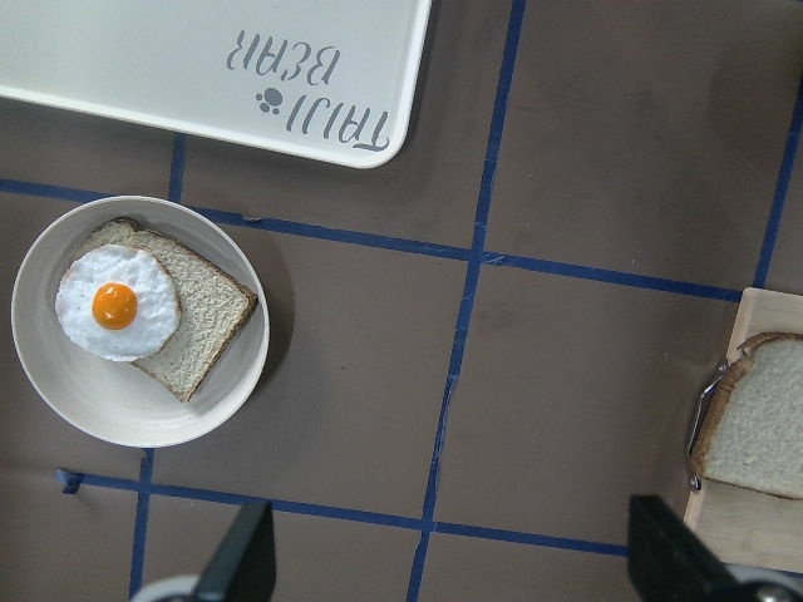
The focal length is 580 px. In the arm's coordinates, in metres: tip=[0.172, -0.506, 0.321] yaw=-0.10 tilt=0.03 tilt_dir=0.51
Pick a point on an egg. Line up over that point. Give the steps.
Egg: at (118, 310)
Spot straight below the gripper: (409, 334)
Error right in the image ~ -0.221 m
Error up in the image ~ 0.030 m
Image right, in the arm's axes = (cos(yaw), sin(yaw)) = (cos(-0.10), sin(-0.10)) = (0.995, -0.100)
Image up, in the arm's axes = (-sin(yaw), cos(yaw)) = (0.100, 0.995)
Move = error right * image right + error up * image up = -0.221 * (0.995, -0.100) + 0.030 * (0.100, 0.995) = (-0.217, 0.052) m
Goal = tip + move = (0.172, -0.506) + (-0.217, 0.052) = (-0.045, -0.454) m
Distance to move = sqrt((-0.217)**2 + 0.052**2) = 0.223 m
Lined up to begin with (within 0.02 m)? 0.223 >= 0.02, so no
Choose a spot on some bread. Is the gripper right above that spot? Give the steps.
Bread: at (748, 445)
Spot straight below the gripper: (409, 334)
Error right in the image ~ 0.276 m
Error up in the image ~ -0.098 m
Image right, in the arm's axes = (cos(yaw), sin(yaw)) = (cos(-0.10), sin(-0.10)) = (0.995, -0.100)
Image up, in the arm's axes = (-sin(yaw), cos(yaw)) = (0.100, 0.995)
Move = error right * image right + error up * image up = 0.276 * (0.995, -0.100) + (-0.098) * (0.100, 0.995) = (0.265, -0.125) m
Goal = tip + move = (0.172, -0.506) + (0.265, -0.125) = (0.437, -0.631) m
Distance to move = sqrt(0.265**2 + (-0.125)**2) = 0.293 m
Lined up (within 0.02 m)? 0.293 >= 0.02, so no
